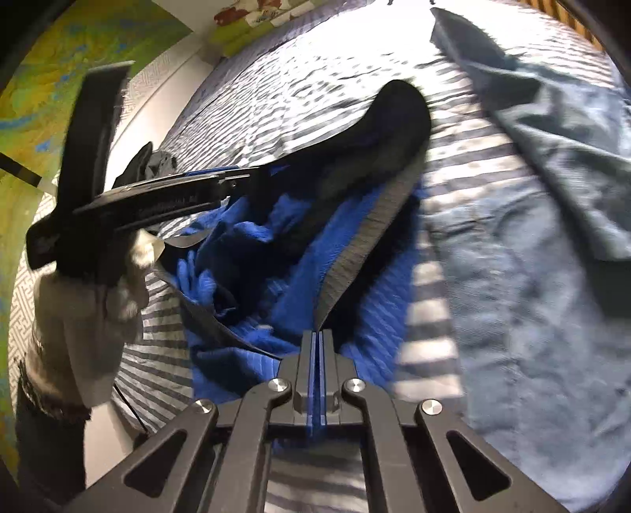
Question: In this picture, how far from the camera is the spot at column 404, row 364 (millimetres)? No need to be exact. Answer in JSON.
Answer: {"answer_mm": 124}

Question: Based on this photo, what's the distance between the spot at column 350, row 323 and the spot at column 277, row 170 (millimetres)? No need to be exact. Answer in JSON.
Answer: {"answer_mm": 117}

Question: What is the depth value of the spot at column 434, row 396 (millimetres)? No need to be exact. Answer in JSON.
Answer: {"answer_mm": 110}

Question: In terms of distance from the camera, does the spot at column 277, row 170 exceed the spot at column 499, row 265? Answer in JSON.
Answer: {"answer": true}

